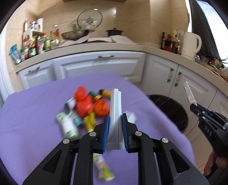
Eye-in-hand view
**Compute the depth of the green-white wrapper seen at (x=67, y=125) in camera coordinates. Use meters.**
It's about 0.17 meters away.

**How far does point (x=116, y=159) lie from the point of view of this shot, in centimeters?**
Around 14 centimeters.

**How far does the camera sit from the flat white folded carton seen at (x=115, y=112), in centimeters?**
12 centimeters or so.

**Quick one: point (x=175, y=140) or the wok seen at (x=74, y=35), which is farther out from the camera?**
I think the wok seen at (x=74, y=35).

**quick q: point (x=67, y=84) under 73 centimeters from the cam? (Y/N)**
Y

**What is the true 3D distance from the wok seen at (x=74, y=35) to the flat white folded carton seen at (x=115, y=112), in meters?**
That's roughly 0.83 meters.

